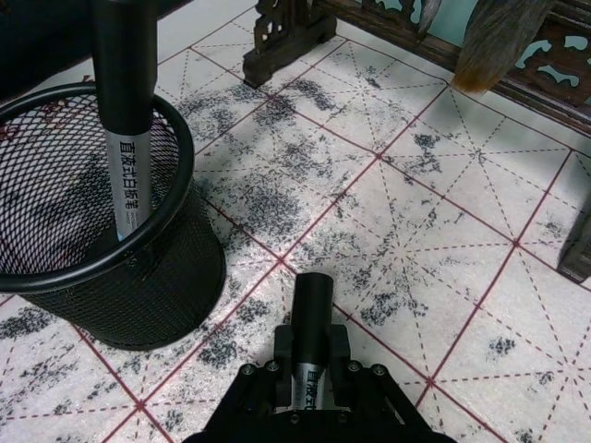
**Question:** please estimate depth for the spot at (75, 391)
I need it in meters.
**Answer:** 0.170 m

**Question:** Check the photo: how much farther is the spot at (318, 91) than the spot at (481, 246)? I need it in meters.
**Answer:** 0.068 m

**Question:** Is the spot at (96, 317) nearer to the point the photo was taken from than the spot at (185, 88)?
**Answer:** yes

**Question:** Depth reading at the spot at (451, 254)? I need it in meters.
**Answer:** 0.207 m

**Question:** Does the spot at (460, 311) fall at a range of less than 0.1 m from the camera?
**Answer:** no

**Question:** Estimate the true distance between the spot at (481, 246) and the spot at (318, 91). I need it in meters.
**Answer:** 0.160 m

